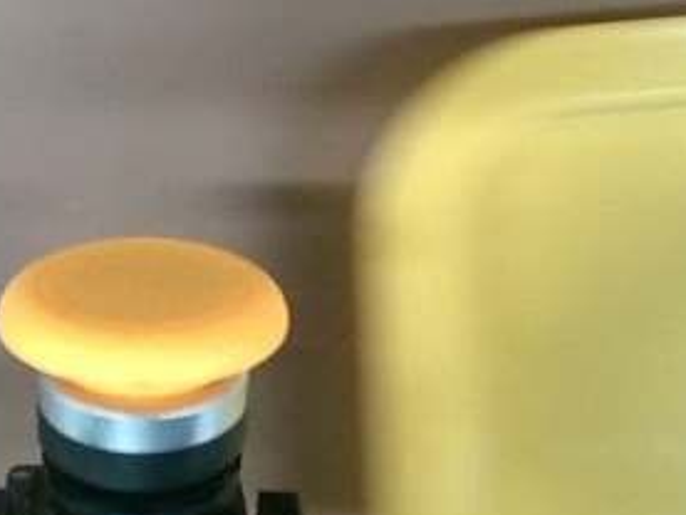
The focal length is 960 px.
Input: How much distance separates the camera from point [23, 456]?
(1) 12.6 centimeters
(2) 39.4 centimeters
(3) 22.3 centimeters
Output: 3
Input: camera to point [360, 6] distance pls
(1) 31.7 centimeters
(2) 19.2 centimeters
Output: 2
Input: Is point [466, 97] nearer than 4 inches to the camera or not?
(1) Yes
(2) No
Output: 2
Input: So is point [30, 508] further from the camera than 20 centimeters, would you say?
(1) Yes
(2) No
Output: 2
